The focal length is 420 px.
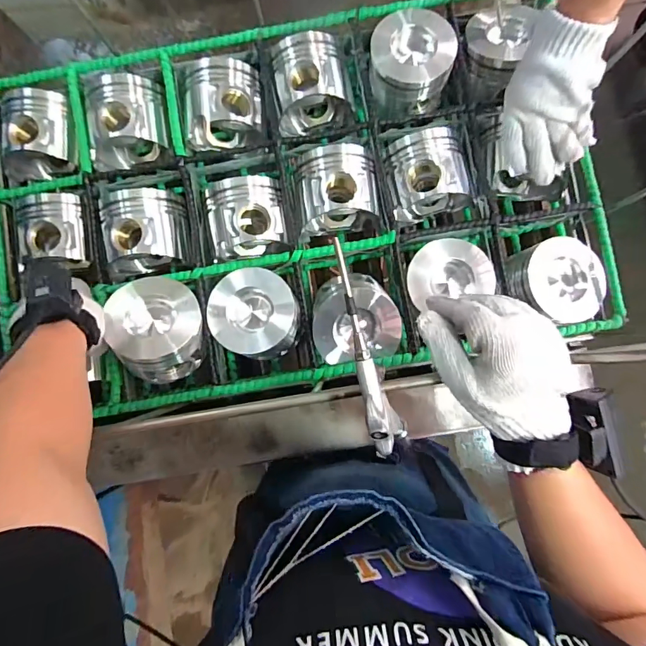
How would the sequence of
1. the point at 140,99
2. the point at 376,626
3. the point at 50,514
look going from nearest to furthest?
1. the point at 376,626
2. the point at 50,514
3. the point at 140,99

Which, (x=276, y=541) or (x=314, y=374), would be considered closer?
(x=276, y=541)

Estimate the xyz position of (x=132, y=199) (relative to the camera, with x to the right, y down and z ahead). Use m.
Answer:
(-0.254, -0.165, 0.568)

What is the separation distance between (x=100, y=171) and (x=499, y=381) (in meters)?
0.571

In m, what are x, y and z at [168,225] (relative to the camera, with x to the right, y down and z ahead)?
(-0.210, -0.133, 0.578)

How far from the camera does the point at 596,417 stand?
34.5 cm

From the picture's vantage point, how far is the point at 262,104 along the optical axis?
0.581 metres

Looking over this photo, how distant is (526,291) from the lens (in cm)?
53.3

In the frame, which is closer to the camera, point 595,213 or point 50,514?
point 50,514

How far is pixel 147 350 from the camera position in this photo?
1.760 feet

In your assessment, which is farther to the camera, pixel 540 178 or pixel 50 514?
pixel 540 178

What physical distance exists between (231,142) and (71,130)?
0.214 meters

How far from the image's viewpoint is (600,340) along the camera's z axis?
0.618m

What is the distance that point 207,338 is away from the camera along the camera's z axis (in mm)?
551

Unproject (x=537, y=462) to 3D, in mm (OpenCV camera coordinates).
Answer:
(166, 108, 329)

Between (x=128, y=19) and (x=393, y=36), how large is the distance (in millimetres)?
833

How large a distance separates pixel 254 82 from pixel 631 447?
5.234 ft

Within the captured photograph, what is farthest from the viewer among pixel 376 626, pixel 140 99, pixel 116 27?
pixel 116 27

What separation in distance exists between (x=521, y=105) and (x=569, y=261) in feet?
0.670

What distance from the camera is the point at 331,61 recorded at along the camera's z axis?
0.564m

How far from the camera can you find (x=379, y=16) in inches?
21.68

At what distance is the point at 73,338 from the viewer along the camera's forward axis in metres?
0.409

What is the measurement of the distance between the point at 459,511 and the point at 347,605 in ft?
0.874
